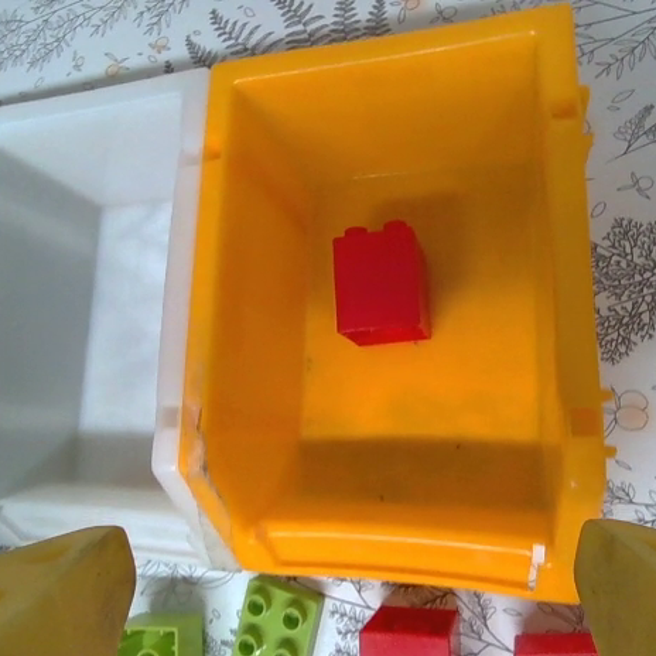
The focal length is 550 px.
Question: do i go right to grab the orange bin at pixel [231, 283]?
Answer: Nope

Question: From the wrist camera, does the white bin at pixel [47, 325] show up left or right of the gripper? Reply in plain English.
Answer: It's left for the white bin at pixel [47, 325].

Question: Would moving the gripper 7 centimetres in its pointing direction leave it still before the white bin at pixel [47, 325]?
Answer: Yep

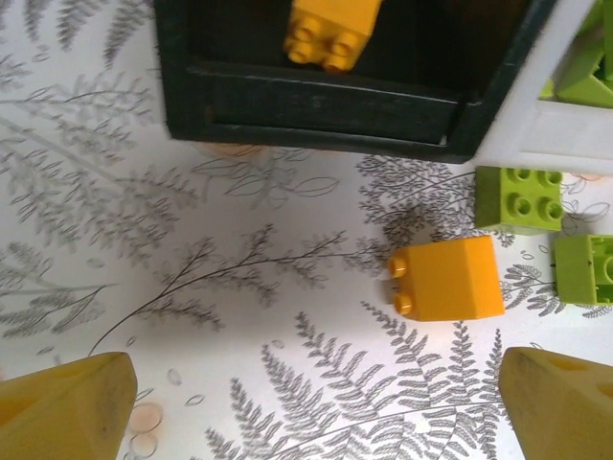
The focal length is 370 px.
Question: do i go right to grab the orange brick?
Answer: Yep

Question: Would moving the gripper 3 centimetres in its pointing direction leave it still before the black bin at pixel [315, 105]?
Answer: Yep

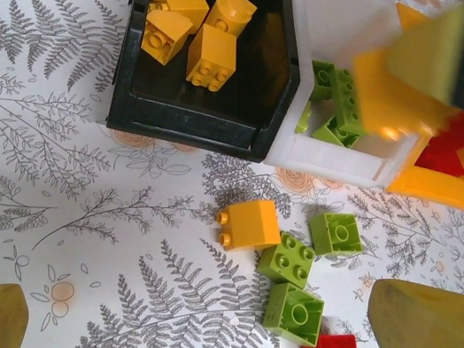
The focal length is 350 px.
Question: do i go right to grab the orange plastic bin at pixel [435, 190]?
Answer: Yep

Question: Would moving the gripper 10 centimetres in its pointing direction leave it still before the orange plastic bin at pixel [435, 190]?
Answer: Yep

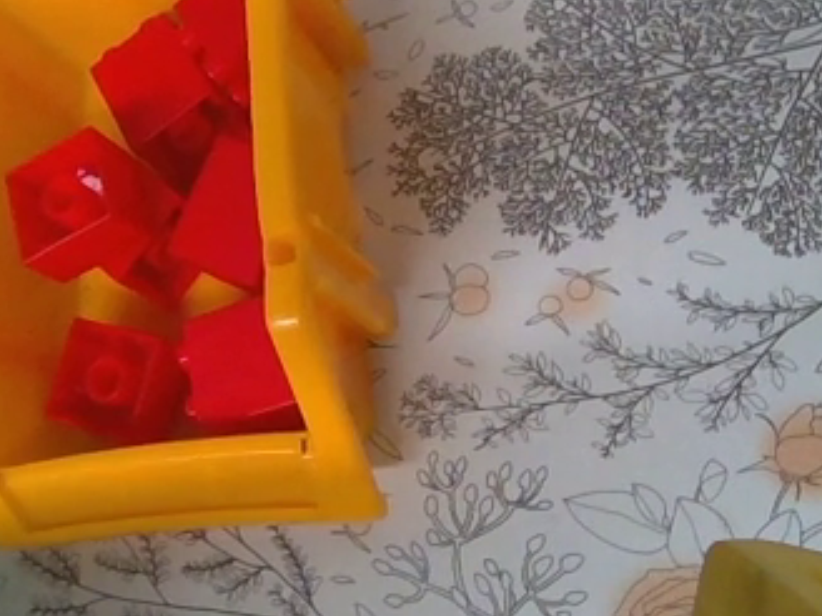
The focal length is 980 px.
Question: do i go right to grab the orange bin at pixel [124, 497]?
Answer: Nope

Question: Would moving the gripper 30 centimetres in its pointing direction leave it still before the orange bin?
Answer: Nope

